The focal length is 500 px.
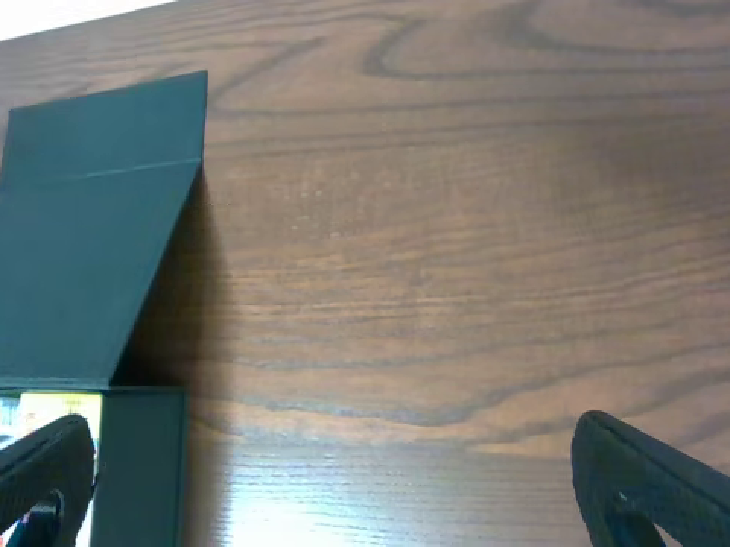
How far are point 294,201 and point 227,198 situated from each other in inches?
2.06

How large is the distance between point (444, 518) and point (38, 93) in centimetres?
46.9

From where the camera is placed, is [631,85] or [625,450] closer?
[625,450]

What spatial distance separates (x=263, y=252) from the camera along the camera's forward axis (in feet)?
1.106

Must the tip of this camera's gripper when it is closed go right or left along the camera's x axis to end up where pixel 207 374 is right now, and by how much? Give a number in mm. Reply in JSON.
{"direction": "left", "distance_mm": 99}

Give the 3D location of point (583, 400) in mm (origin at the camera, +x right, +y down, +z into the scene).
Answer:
(119, 69, 280)

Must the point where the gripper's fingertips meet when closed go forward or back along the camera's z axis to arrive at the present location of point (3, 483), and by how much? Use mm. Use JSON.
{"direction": "back", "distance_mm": 26}

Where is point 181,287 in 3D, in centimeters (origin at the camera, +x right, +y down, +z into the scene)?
(-13.2, 1.0, 34.5)

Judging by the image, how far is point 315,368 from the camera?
31.3 cm

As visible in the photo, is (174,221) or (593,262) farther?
(174,221)

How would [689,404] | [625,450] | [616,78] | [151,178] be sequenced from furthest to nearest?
1. [151,178]
2. [616,78]
3. [689,404]
4. [625,450]

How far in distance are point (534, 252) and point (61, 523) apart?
27.2 centimetres

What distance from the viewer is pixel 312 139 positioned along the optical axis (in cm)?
34.7

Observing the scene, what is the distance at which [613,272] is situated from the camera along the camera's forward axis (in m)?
0.289

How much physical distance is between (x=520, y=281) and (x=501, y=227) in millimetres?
35

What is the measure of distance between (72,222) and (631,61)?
39.1 cm

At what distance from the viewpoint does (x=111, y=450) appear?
0.839ft

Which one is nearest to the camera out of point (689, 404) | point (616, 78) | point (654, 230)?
point (689, 404)

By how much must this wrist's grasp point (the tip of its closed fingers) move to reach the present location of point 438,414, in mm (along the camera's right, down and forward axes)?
(50, 48, 198)

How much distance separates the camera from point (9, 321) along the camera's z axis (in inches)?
11.71

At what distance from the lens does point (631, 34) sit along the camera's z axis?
1.033 feet

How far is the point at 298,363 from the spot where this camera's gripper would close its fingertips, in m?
0.226

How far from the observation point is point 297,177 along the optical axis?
34.3 centimetres

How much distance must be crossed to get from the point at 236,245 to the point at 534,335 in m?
0.202

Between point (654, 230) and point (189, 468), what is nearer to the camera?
point (654, 230)

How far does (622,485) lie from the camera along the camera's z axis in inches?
3.12

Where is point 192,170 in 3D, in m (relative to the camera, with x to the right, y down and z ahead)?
(-0.128, -0.076, 0.356)
